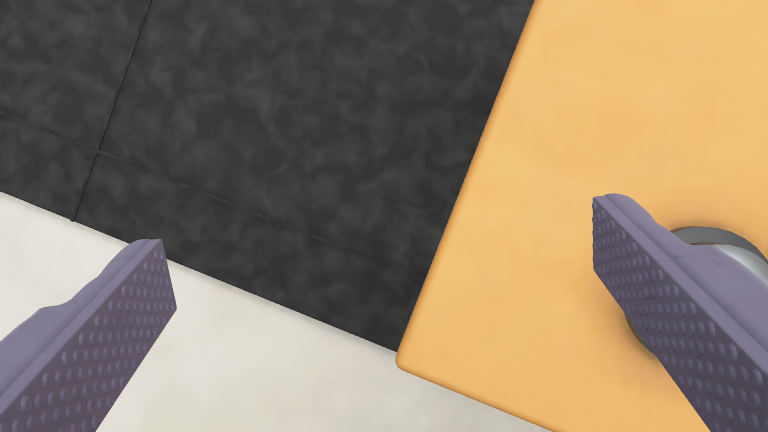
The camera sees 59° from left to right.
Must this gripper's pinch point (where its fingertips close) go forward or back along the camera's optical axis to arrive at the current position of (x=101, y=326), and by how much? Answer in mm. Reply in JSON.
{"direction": "back", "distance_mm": 46}

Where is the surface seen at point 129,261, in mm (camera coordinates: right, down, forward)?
(-71, 13, 190)

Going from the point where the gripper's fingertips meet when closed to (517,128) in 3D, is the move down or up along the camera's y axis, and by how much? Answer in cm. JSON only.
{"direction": "up", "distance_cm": 7.4}

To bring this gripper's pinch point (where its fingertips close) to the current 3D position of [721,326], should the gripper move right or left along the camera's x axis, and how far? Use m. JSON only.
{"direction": "right", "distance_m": 0.063}

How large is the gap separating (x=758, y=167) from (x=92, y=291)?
454 millimetres

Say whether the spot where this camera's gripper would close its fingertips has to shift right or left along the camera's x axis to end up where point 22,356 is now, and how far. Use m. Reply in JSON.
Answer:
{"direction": "left", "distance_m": 0.072}

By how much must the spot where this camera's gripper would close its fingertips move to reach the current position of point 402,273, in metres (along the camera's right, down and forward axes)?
(0.037, 0.097, 1.084)

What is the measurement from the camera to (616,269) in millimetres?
182

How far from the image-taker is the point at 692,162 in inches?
18.82

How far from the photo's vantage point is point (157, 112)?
132.8cm

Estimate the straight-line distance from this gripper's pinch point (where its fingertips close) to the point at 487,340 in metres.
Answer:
0.31

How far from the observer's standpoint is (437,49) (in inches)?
50.11

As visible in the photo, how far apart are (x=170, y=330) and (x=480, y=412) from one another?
2.054 ft

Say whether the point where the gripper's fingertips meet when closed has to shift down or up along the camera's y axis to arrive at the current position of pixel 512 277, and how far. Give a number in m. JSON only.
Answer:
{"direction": "down", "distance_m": 0.033}

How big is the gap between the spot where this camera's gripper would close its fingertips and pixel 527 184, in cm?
30.2

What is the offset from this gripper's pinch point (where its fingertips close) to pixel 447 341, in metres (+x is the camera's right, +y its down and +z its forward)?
(0.048, 0.080, 0.290)

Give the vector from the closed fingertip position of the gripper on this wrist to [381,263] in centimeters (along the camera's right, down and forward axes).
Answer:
(-0.3, 7.8, 108.2)

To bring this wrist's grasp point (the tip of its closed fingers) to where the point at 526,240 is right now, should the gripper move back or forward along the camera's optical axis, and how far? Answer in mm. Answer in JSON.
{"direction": "forward", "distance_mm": 283}

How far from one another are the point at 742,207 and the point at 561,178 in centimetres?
12.6

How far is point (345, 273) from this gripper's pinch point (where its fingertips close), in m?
1.10
